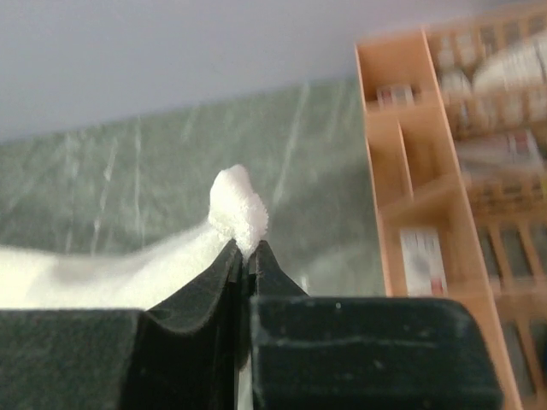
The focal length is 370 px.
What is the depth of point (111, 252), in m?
0.441
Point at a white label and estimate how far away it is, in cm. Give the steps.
Location: (421, 258)
Opposite edges: (403, 264), (442, 259)
Span in pixels = √((442 - 403)² + (264 - 259)²) = 39 px
Real span ≈ 3.1 cm
Distance = focal length · real span / span in pixels = 370 · 3.1 / 39 = 29.4 cm
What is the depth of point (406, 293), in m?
0.297
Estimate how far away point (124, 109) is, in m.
0.522
